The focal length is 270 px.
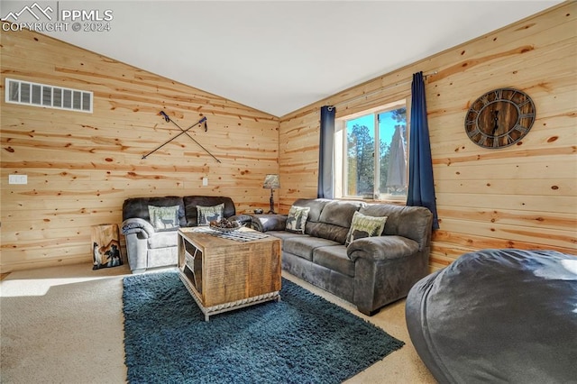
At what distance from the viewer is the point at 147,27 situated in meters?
3.17

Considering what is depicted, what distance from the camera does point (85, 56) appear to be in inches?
153

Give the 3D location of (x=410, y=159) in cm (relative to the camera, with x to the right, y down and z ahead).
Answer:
(139, -38, 305)

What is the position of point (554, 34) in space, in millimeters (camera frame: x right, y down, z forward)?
(2129, -1257, 2137)

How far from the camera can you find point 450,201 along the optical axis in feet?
9.15

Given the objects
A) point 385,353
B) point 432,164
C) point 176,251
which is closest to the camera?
point 385,353

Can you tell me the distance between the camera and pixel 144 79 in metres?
4.32

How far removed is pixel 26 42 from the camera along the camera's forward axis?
356 cm

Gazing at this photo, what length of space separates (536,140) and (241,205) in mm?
4294

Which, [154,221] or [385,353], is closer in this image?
[385,353]

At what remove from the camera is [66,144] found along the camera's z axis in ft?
12.4

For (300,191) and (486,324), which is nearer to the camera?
(486,324)

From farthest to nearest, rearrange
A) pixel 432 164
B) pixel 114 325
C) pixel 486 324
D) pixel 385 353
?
1. pixel 432 164
2. pixel 114 325
3. pixel 385 353
4. pixel 486 324

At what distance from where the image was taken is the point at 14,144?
3.52m

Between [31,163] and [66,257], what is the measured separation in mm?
1359

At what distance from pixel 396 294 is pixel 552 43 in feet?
8.01

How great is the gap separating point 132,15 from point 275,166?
3.32 m

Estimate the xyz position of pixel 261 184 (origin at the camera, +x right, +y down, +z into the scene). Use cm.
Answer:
(-54, -16, 545)

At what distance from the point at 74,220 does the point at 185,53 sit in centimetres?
284

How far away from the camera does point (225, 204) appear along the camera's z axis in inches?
182

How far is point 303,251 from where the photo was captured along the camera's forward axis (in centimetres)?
306

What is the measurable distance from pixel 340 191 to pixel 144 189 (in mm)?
3174

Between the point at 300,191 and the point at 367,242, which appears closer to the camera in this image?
the point at 367,242
